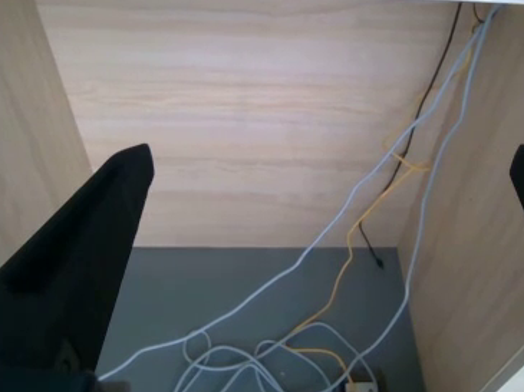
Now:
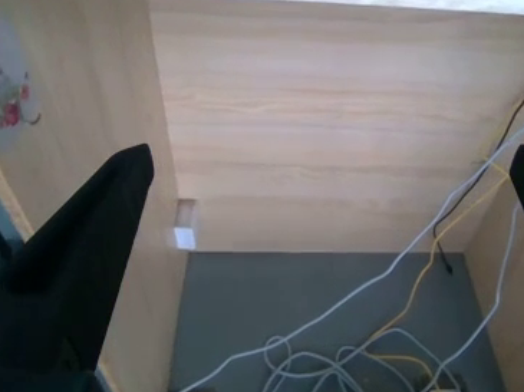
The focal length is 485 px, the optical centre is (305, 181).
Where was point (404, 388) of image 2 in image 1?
[320, 381]
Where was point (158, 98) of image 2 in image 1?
[56, 90]
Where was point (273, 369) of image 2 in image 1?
[190, 363]
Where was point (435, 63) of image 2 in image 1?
[331, 55]
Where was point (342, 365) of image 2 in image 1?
[259, 359]
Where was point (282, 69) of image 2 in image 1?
[178, 61]
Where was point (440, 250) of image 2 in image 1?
[367, 245]
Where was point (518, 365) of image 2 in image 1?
[433, 359]
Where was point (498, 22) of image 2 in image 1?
[387, 13]
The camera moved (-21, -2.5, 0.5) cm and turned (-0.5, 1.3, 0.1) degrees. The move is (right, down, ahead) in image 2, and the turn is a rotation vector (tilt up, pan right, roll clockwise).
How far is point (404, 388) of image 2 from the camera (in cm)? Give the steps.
Match in image 1: (320, 381)
Lens distortion: small
With the camera's turn undone = (320, 381) rotated by (0.5, -1.3, -0.1) degrees = (309, 376)
Shift in x = 309 - 404 = -95 px
Pixels from centre = 309 - 305 = 4 px
Depth = (focal length · move right - pixels from centre · move ahead) / shift = (485 · (-21) - 4 · 0.5) / (-95) = (-10185 - 2) / (-95) = -10187 / (-95) = 107.2 cm
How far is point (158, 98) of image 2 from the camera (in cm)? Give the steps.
Match in image 1: (56, 90)
Lens distortion: small
With the camera's turn undone = (56, 90) rotated by (0.5, -1.3, -0.1) degrees = (41, 85)
Shift in x = 41 - 158 = -117 px
Pixels from centre = 41 - 305 = -264 px
Depth = (focal length · move right - pixels from centre · move ahead) / shift = (485 · (-21) - (-264) · 0.5) / (-117) = (-10185 - (-132)) / (-117) = -10053 / (-117) = 85.9 cm
